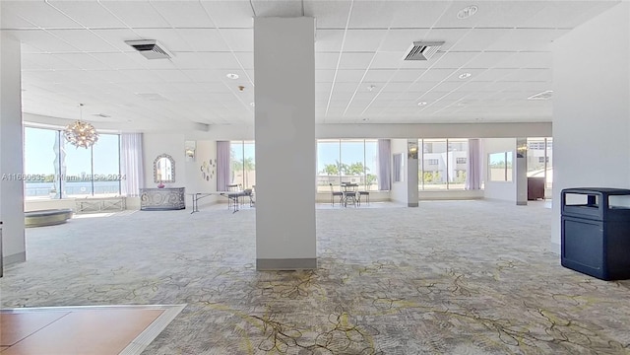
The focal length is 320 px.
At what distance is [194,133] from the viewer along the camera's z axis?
38.9 ft

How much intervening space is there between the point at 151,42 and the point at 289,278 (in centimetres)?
383

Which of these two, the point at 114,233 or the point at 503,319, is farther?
the point at 114,233

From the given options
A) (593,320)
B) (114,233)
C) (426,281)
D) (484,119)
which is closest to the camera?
(593,320)

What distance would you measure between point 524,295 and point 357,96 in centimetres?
572

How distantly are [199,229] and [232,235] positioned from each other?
127 cm

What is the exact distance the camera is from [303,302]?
3.06 m

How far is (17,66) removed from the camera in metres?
4.66

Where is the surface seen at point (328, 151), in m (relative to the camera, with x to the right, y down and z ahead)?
(0.62, -1.22, 14.85)

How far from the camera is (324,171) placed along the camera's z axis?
48.7 feet

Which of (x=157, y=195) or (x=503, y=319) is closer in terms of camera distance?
(x=503, y=319)

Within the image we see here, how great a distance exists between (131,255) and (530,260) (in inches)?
233

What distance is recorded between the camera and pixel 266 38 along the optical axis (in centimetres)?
402

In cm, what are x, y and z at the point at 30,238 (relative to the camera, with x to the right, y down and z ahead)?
(-597, 127, 666)

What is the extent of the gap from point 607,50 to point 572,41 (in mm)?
587

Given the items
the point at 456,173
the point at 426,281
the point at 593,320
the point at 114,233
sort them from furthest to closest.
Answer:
1. the point at 456,173
2. the point at 114,233
3. the point at 426,281
4. the point at 593,320

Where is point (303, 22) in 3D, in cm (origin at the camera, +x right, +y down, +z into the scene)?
(-14, -195, 399)

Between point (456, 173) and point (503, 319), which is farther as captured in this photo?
point (456, 173)

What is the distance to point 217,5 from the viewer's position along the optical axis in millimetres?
3664

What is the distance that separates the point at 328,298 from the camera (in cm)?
315

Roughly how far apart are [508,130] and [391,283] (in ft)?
36.0

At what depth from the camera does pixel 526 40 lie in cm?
473

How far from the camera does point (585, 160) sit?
4.26 metres
